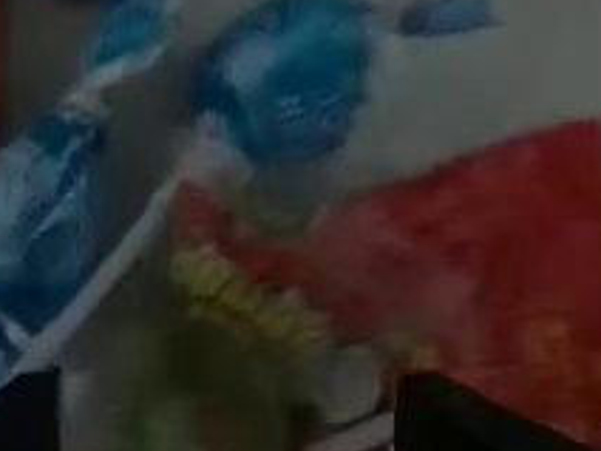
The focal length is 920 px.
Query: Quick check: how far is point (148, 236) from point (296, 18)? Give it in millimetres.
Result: 34 mm
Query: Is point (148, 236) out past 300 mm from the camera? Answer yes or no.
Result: no
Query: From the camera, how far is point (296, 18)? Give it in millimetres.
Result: 115 mm
